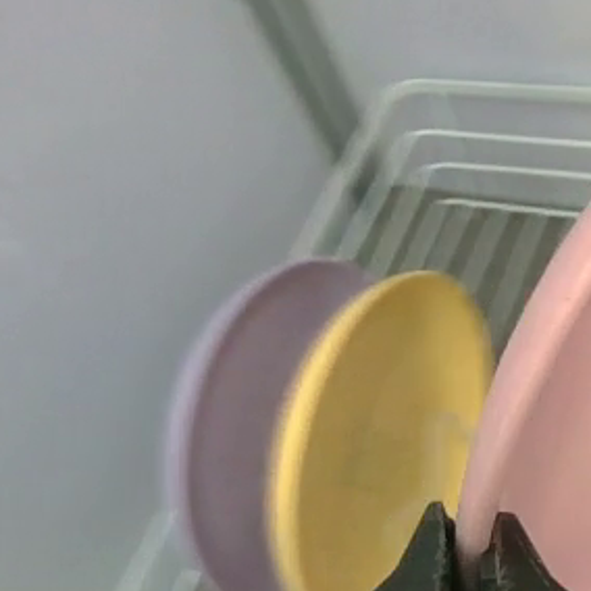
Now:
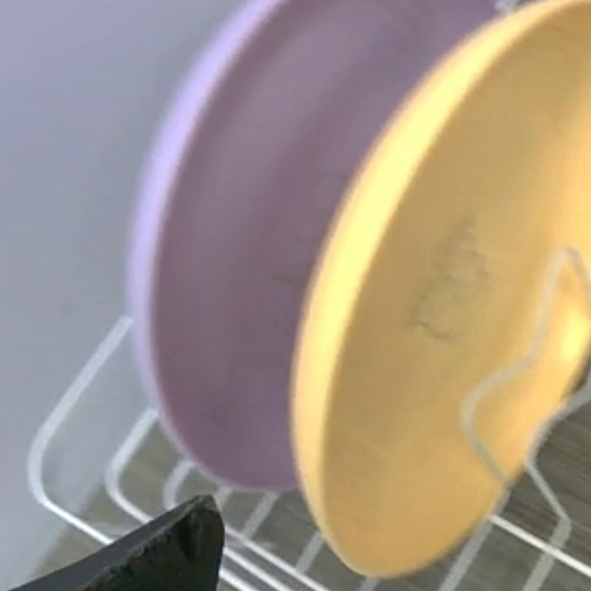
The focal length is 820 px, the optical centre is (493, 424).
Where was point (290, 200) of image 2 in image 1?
[256, 420]
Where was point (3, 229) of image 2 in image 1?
[69, 473]
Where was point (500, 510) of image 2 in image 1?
out of view
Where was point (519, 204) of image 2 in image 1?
[402, 394]
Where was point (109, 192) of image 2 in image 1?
[134, 435]
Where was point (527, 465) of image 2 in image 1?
hidden
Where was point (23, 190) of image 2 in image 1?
[80, 444]
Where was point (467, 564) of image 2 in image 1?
out of view
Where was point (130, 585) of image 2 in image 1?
on the gripper
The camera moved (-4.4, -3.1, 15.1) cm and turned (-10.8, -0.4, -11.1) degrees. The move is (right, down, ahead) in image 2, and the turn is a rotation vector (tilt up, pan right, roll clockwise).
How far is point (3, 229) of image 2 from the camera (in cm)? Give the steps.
In image 1: (69, 473)
Lens distortion: too large to triangulate
Estimated depth ≈ 31.5 cm
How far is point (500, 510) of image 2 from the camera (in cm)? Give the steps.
In image 1: out of view, so can't triangulate
Estimated depth ≈ 35.8 cm
